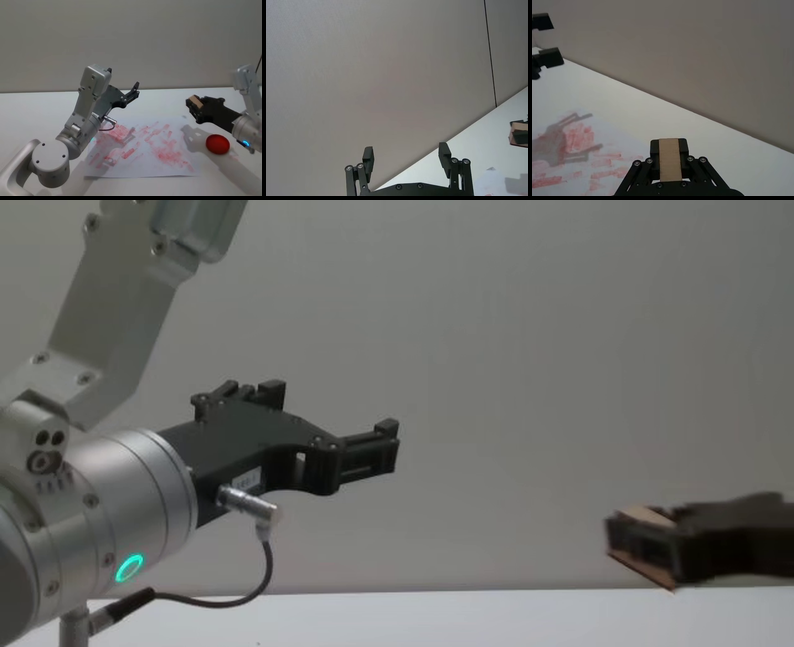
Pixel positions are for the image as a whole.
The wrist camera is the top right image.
The z-distance from the camera to the spot at pixel x=763, y=111 is 32.3 cm.
Weighing the stamp at x=670, y=164 against the spot at pixel x=643, y=54 for camera distance, the nearer is the stamp at x=670, y=164.
Weighing the spot at pixel x=651, y=129 against the spot at pixel x=647, y=193 for camera distance, the nearer is the spot at pixel x=647, y=193.
Of the spot at pixel x=753, y=42 and the spot at pixel x=624, y=44, the shallower in depth is the spot at pixel x=753, y=42.
The direct distance between the spot at pixel x=719, y=193 and the spot at pixel x=624, y=44 works out to 36.5 cm.
The range from the camera to the spot at pixel x=719, y=193 is 10.0 cm.
